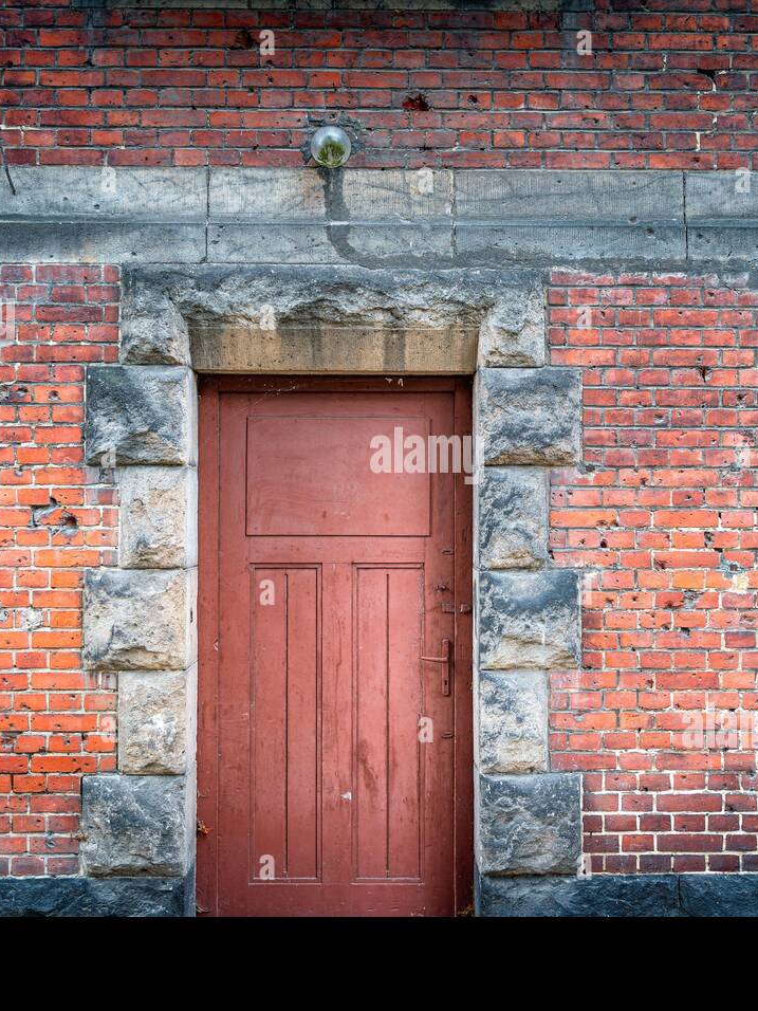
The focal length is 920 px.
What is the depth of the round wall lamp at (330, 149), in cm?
395.5
